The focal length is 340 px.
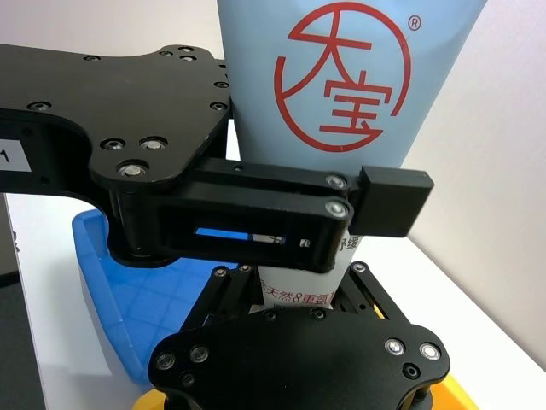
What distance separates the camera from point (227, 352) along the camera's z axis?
0.351 feet

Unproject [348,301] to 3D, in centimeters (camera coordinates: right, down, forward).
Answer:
(3.1, 4.0, 13.8)

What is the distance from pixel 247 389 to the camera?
98mm

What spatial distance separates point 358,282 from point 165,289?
27.2 centimetres

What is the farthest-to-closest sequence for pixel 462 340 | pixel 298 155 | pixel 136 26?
1. pixel 136 26
2. pixel 462 340
3. pixel 298 155

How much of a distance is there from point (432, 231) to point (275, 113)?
51.4 centimetres

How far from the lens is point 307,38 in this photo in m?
0.078

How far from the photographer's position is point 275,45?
80mm

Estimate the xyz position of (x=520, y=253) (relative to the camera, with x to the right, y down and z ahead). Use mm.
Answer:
(318, 63, 428)

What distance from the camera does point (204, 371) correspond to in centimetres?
10.3

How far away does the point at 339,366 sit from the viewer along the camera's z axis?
102 mm

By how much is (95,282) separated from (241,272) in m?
0.209

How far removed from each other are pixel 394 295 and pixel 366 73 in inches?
15.96

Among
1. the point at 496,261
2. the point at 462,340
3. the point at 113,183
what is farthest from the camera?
the point at 496,261

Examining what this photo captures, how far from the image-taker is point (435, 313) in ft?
1.399

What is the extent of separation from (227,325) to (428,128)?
48.1 cm

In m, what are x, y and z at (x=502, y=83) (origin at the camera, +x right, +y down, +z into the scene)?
(0.278, -0.147, 0.404)

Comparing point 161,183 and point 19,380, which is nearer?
point 161,183

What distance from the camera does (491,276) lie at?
0.466 metres

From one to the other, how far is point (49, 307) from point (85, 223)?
8.9 cm

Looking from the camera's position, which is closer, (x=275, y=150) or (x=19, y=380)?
(x=275, y=150)

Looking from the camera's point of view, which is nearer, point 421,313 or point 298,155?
point 298,155

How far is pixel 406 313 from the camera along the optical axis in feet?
1.366
